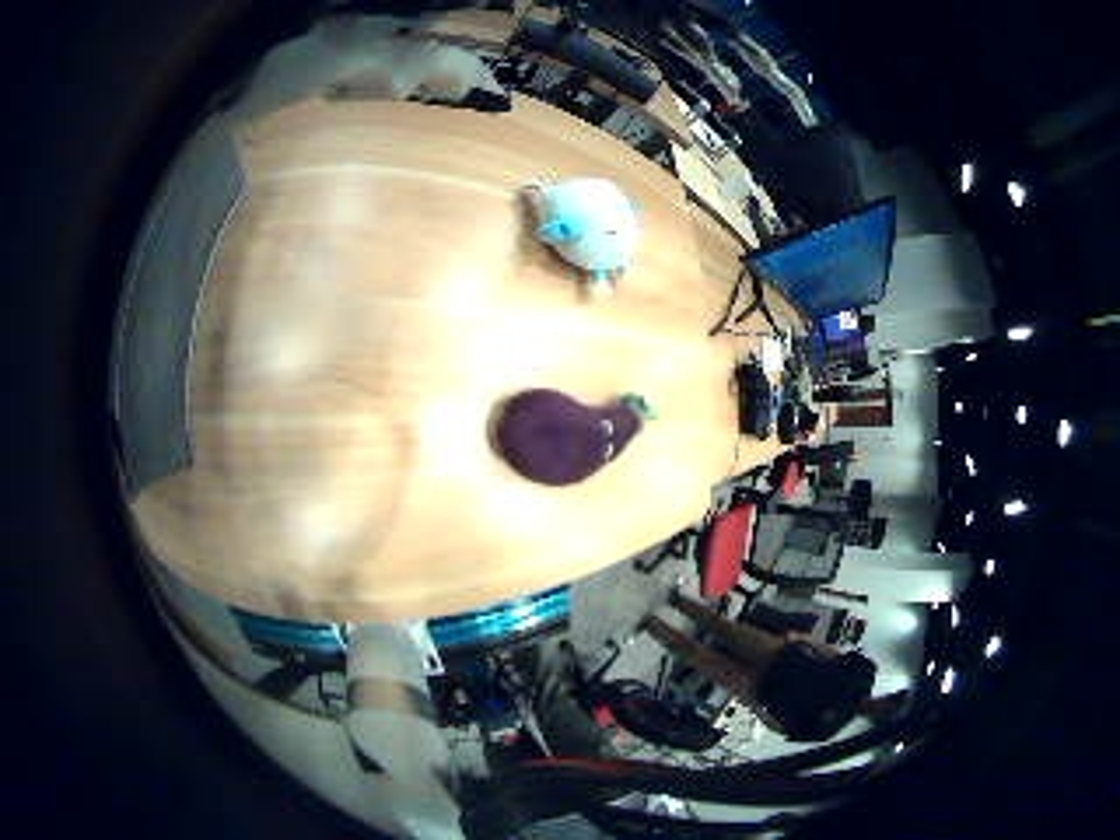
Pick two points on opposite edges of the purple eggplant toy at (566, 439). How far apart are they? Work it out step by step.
Physical size ≈ 7.9 cm
Edges: (562, 486), (570, 395)
Size in the image = √((570 - 562)² + (486 - 395)²) = 91 px
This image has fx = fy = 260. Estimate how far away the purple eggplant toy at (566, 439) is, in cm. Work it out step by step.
Depth = focal length · physical size / size in the image = 260 · 7.9 / 91 = 22.6 cm
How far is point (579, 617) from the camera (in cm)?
107.4
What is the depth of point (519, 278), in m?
0.274
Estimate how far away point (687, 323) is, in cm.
44.6
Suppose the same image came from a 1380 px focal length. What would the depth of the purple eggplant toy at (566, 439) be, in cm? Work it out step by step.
Depth = focal length · physical size / size in the image = 1380 · 7.9 / 91 = 119.8 cm
